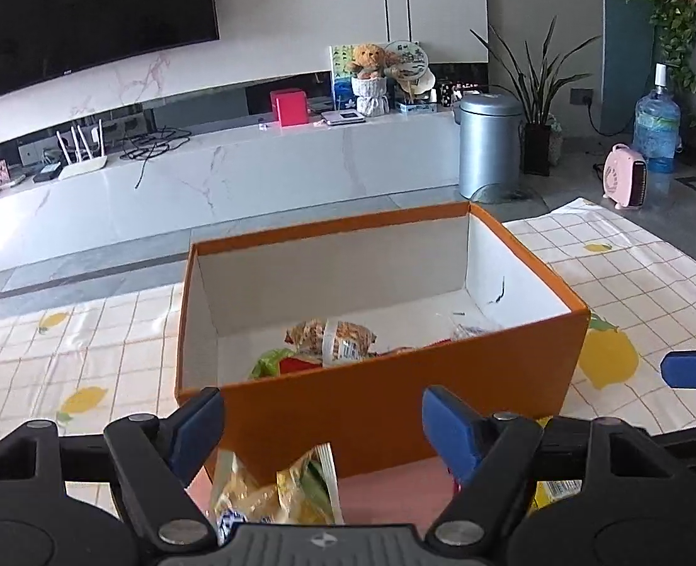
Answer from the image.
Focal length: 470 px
Prompt: distance from camera to the point at (518,403)? (in metres) Roughly is fine. Tell me briefly.
Response: In camera coordinates, the point at (518,403) has a depth of 0.3 m.

Prompt: Is the gap between the camera and the point at (58,297) smaller than 0.7 m? Yes or no?
Response: no

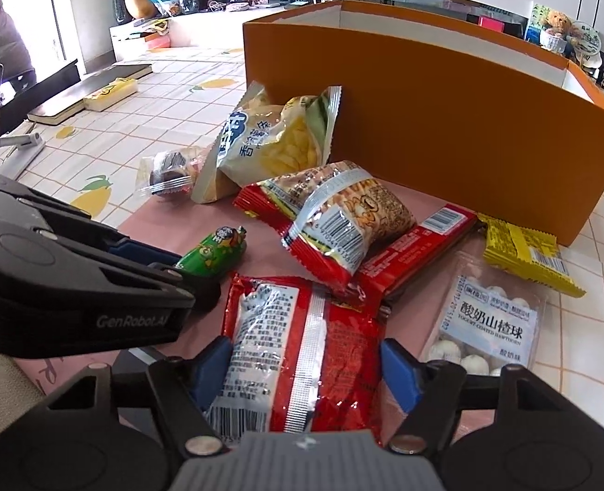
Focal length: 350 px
Prompt: distance from camera to the point at (384,88)? (in metres) Roughly is fine. Tell me briefly.
Response: In camera coordinates, the point at (384,88) has a depth of 0.2 m.

Prompt: Is the gap between the camera and the point at (394,356) smaller than 0.2 m? Yes or no?
Response: yes

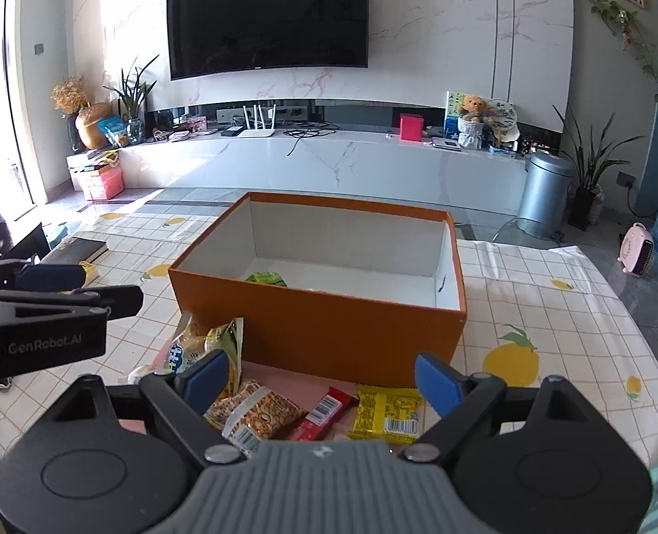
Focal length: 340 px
Prompt: distance from camera to the point at (572,136)? (in metres) Roughly is fine. Tell me briefly.
Response: In camera coordinates, the point at (572,136) has a depth of 1.5 m.

Prompt: Is the gap between the camera and the point at (258,355) smaller than 0.2 m? Yes or no?
Response: no

